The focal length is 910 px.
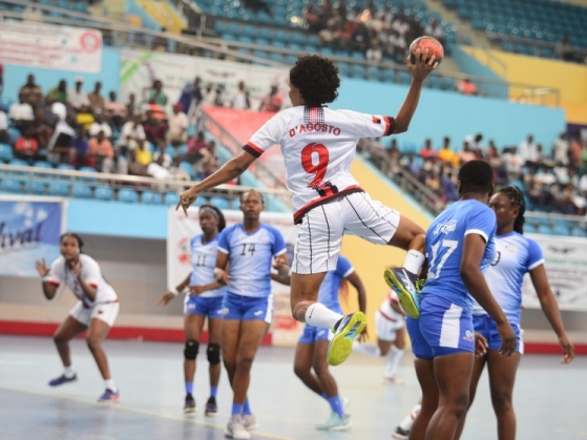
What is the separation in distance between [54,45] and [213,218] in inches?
501

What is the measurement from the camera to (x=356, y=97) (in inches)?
1022

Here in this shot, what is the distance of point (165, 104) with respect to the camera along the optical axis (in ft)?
72.8

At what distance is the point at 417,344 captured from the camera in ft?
20.3

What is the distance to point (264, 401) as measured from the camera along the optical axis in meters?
11.0

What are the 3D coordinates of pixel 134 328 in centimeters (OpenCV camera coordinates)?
(-337, 230, 1923)

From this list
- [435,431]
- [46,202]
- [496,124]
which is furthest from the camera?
[496,124]

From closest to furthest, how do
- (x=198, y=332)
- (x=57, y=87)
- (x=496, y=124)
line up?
1. (x=198, y=332)
2. (x=57, y=87)
3. (x=496, y=124)

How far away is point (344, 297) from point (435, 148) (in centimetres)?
1746

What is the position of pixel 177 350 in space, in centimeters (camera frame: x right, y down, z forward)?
(-221, 249, 1733)

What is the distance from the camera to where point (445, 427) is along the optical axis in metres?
5.64

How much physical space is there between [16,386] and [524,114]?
20789 millimetres

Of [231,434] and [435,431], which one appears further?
[231,434]

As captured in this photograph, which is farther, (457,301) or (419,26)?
(419,26)

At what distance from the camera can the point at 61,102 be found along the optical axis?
20180 millimetres

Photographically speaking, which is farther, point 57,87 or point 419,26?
point 419,26

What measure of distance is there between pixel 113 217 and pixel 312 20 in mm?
12319

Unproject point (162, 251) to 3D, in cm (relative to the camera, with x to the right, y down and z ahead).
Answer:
(-297, 71, 2046)

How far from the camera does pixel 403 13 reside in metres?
29.4

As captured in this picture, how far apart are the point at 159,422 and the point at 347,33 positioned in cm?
2050

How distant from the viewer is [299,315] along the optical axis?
6.18m

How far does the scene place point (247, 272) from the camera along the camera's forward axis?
9.40 meters

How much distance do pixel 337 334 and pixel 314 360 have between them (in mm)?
3702
